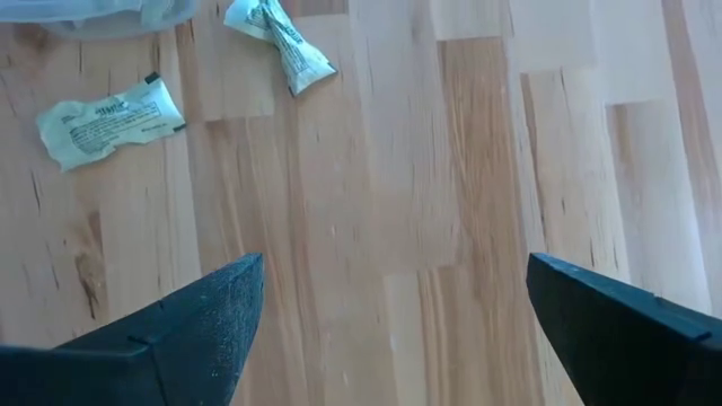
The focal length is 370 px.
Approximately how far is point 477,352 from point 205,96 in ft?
0.62

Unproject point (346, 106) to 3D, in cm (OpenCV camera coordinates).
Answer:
(-1.0, -5.0, 18.8)

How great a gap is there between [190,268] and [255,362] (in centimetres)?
5.6

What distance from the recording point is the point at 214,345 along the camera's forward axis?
3.06 inches

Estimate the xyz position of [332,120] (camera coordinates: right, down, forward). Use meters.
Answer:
(-0.017, -0.043, 0.187)

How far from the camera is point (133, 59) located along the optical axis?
180 mm

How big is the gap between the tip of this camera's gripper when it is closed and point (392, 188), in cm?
8.3

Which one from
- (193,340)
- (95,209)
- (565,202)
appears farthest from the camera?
(565,202)

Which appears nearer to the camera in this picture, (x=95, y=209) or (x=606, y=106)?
(x=95, y=209)

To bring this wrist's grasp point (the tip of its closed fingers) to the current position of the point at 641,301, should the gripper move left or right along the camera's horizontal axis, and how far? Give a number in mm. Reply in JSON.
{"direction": "right", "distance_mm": 45}

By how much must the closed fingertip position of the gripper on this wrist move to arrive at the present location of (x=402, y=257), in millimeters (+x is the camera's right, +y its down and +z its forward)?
(8, 9, 77)

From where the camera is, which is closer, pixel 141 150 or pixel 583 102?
pixel 141 150

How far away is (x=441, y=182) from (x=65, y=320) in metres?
0.19

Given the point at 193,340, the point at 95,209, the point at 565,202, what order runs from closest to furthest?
1. the point at 193,340
2. the point at 95,209
3. the point at 565,202

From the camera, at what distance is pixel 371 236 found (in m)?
0.19

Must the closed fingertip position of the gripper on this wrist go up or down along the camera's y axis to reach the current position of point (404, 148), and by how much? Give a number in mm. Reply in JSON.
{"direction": "up", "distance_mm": 48}

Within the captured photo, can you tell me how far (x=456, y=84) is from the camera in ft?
0.64

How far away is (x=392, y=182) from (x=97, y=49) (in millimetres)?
160

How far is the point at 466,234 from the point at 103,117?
18.5 cm

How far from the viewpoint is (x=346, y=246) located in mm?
184

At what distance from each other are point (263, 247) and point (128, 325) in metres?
0.12

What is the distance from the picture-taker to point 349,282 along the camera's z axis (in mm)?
183

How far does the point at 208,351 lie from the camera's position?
0.07 metres

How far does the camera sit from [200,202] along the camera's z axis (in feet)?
0.59

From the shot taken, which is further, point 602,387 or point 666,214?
point 666,214

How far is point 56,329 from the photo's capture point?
17.0cm

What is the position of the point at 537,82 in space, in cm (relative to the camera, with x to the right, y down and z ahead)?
(9.4, -6.6, 19.8)
